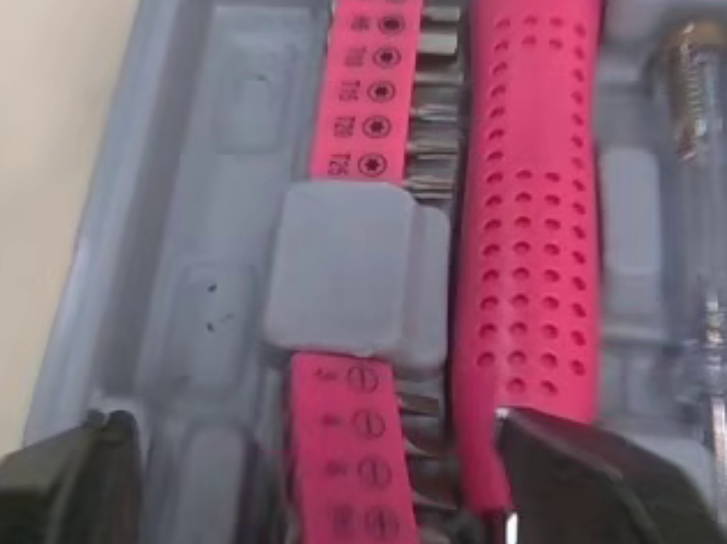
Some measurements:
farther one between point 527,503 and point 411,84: Point 411,84.
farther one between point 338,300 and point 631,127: Point 631,127.
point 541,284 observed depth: 136 mm.
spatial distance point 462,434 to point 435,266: 27 mm.
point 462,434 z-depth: 130 mm.
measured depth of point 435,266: 143 mm.
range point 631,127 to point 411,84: 39 mm.
